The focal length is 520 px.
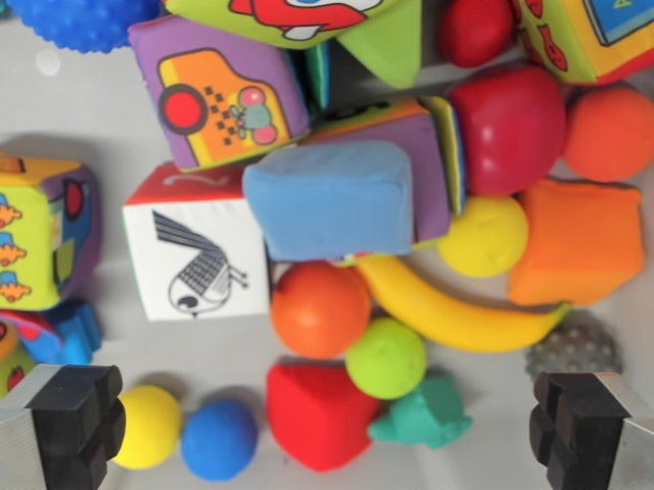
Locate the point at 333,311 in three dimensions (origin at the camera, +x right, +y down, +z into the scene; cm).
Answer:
(-0.1, 4.4, 34.5)

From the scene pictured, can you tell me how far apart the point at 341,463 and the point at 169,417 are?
14.2cm

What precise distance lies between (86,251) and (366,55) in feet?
0.749

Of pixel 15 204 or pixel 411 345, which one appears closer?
pixel 15 204

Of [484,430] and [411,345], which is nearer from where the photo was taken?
[411,345]

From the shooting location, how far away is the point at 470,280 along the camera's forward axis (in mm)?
411

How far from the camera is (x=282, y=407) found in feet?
1.374

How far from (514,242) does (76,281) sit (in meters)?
0.290

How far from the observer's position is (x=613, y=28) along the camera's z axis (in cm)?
28.0

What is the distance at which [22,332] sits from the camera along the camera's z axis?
36.4 cm

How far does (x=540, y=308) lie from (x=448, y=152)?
0.622 ft

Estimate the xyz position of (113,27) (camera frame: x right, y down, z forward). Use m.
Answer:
(-0.118, -0.117, 0.277)

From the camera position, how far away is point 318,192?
0.720 ft

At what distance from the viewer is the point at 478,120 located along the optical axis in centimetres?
30.1

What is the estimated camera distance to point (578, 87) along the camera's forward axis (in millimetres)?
348

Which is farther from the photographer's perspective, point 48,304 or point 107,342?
point 107,342

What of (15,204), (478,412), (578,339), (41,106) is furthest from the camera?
(478,412)

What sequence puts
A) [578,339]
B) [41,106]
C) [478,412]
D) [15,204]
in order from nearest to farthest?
[15,204], [41,106], [578,339], [478,412]

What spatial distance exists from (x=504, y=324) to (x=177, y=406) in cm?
26.6

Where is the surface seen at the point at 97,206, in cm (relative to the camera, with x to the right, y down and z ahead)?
(-16.7, -2.8, 36.6)

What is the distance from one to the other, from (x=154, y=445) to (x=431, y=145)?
0.300 meters

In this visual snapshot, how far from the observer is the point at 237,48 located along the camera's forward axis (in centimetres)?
26.2

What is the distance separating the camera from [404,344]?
1.242 ft
